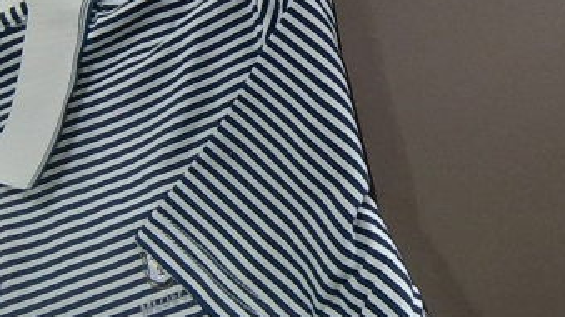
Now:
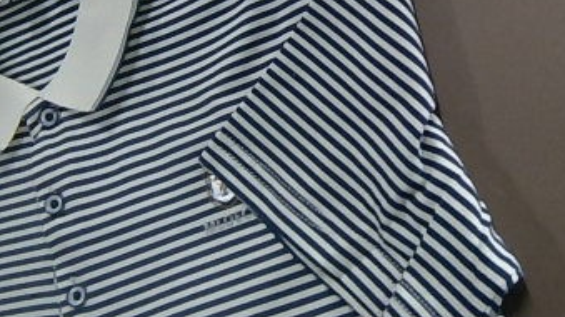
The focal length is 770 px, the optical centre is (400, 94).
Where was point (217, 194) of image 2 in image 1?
[153, 274]
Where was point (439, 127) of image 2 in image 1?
[372, 209]
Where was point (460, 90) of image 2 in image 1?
[395, 170]
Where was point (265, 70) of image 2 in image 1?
[202, 148]
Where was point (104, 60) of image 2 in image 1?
[40, 136]
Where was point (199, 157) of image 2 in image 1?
[135, 236]
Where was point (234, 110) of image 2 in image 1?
[170, 189]
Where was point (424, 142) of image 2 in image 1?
[357, 225]
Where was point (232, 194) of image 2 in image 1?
[168, 275]
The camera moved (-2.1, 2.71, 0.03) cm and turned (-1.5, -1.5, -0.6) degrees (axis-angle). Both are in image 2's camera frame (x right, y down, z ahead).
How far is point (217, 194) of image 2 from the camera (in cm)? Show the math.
Same point in image 1: (153, 274)
Lens distortion: small
Corrected for the turn = (153, 274) rotated by (1.5, 1.5, 0.6) degrees = (175, 249)
Shift in y = 249 - 194 = 55 px
Pixels from centre = 249 - 94 = 155 px
Depth = (focal length * move down - pixels from centre * move ahead) / shift = (770 * 2.71 - 155 * 0.03) / 55 = (2086.7 - 4.65) / 55 = 2082.05 / 55 = 37.9 cm
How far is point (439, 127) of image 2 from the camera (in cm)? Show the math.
Same point in image 1: (372, 209)
Lens distortion: small
Corrected for the turn = (372, 209) rotated by (1.5, 1.5, 0.6) degrees = (391, 188)
Shift in y = 188 - 127 = 61 px
Pixels from centre = 188 - 94 = 94 px
Depth = (focal length * move down - pixels from centre * move ahead) / shift = (770 * 2.71 - 94 * 0.03) / 61 = (2086.7 - 2.82) / 61 = 2083.88 / 61 = 34.2 cm
